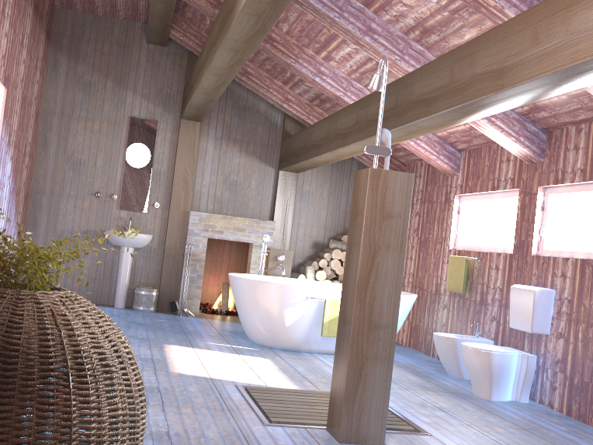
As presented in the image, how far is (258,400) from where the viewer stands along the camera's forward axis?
14.4 ft

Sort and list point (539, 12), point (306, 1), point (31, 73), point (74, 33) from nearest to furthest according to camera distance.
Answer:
point (539, 12), point (306, 1), point (31, 73), point (74, 33)

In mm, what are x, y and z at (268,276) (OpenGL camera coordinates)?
(-311, -585, -7522)

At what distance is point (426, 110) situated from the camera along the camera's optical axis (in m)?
4.72

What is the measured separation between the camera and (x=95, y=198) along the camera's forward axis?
861cm

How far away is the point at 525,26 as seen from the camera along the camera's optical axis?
3.63 meters

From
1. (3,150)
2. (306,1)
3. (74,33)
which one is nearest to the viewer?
(306,1)

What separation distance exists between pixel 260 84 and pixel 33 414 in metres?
6.81

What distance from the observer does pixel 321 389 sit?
502 cm

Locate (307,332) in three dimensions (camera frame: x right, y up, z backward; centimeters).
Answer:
(11, -105, -655)

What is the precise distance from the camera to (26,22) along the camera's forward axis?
22.4 feet

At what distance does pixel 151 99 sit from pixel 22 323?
6992 millimetres

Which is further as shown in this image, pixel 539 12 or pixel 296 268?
pixel 296 268

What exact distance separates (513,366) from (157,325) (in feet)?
12.0

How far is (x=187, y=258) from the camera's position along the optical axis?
8.52 meters

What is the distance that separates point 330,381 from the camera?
17.6ft

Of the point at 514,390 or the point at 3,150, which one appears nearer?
the point at 514,390

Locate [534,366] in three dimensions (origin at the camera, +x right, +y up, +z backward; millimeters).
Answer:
(1852, -1119, -5441)

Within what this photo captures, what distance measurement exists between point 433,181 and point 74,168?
4.41m

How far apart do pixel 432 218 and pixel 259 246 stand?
2304 mm

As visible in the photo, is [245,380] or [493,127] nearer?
[245,380]

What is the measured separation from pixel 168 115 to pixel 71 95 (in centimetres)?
122

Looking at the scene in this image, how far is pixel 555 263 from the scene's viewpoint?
18.1 feet
